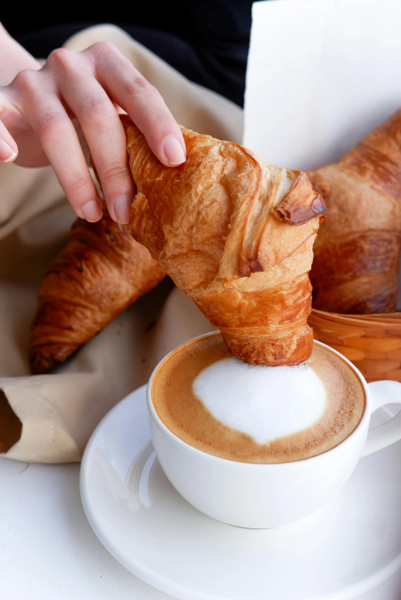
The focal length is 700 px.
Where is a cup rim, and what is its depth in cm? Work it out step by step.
Position in the image: (251, 465)
Opposite edges: (148, 411), (370, 418)
Apparent span = √((370 - 148)² + (418 - 411)²) = 222 px
Actual span ≈ 9.8 cm
Depth = focal length · actual span / apparent span = 700 · 9.8 / 222 = 30.9 cm
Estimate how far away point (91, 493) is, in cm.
33.4
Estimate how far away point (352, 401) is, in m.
0.323
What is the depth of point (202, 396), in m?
0.327
